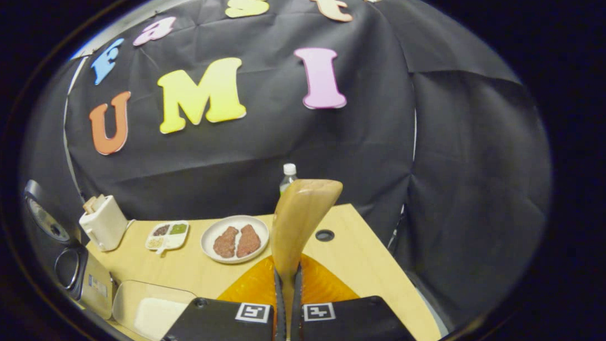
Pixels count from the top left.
**Question:** Which is the far one, the wooden table at x=361, y=259 or the small sectioned dish at x=168, y=233? Format: JSON
**Answer:** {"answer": "small sectioned dish"}

**Question:** am i right that the spot at x=211, y=235 is further from camera than the spot at x=271, y=311
Format: JSON
**Answer:** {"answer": true}

**Question:** From this vantage point, how far off is the wooden spoon at x=302, y=214? In millimetres, please. Format: JSON
**Answer:** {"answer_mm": 91}

**Question:** Please report the distance between the lens and the plate at x=259, y=247. In millimetres, please. Format: JSON
**Answer:** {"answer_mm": 401}

**Question:** Please compare the spot at x=346, y=90 and the bottle at x=288, y=175 and say which is nearer to the camera. Format: JSON
**Answer:** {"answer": "bottle at x=288, y=175"}

